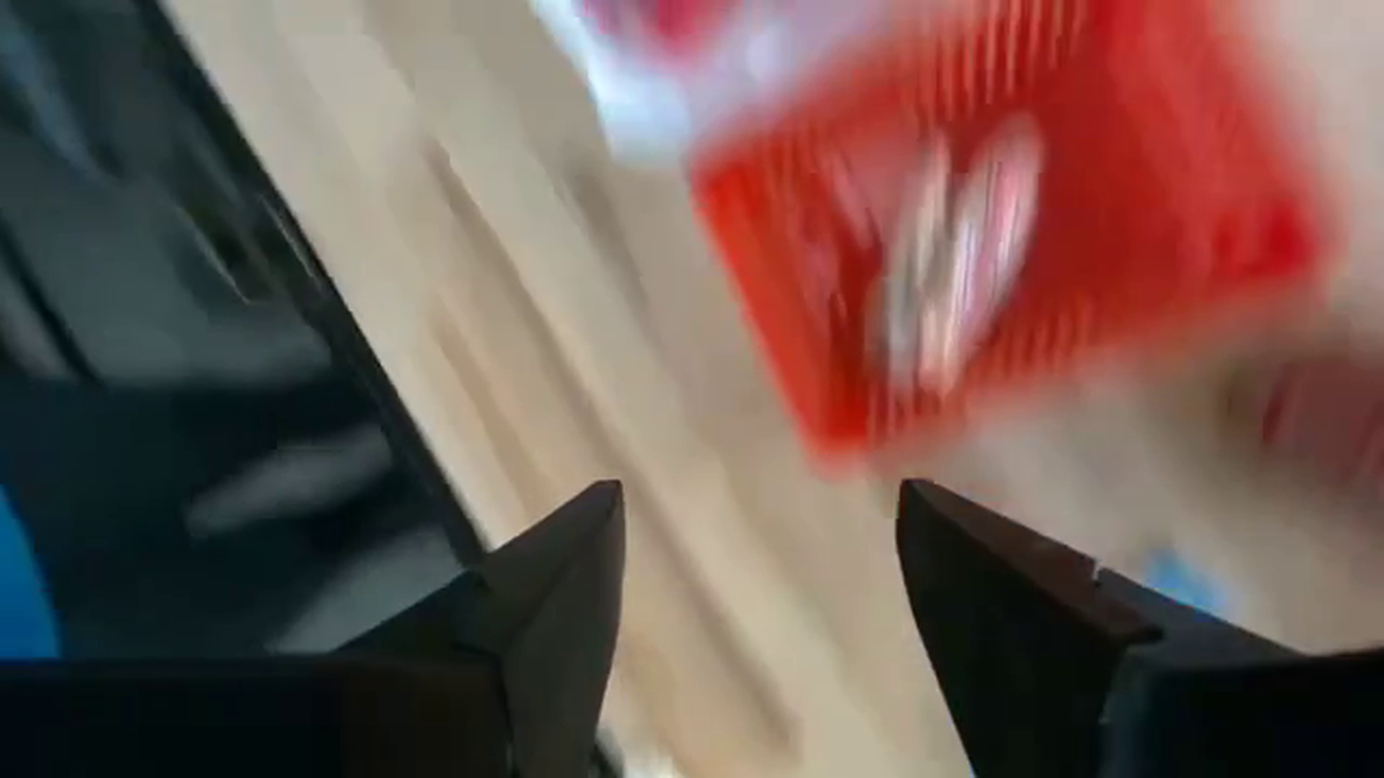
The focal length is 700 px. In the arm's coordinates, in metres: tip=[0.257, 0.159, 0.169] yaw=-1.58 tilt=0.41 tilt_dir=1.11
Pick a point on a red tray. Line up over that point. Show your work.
Red tray: pixel (1179, 230)
Spot straight below the gripper: (889, 371)
Error right in the picture ≈ 0.088 m
Error up in the picture ≈ 0.048 m
Picture right, in the arm's axes = (cos(yaw), sin(yaw)) = (cos(-1.58), sin(-1.58)) = (-0.009, -1.000)
Picture up, in the arm's axes = (-sin(yaw), cos(yaw)) = (1.000, -0.009)
Move = error right × picture right + error up × picture up = 0.088 × (-0.009, -1.000) + 0.048 × (1.000, -0.009) = (0.047, -0.088) m
New position = tip + move = (0.257, 0.159) + (0.047, -0.088) = (0.304, 0.071) m
Distance to move = √(0.047² + (-0.088)²) = 0.100 m
Lined up before the move (within 0.02 m)? 0.100 ≥ 0.02, so no
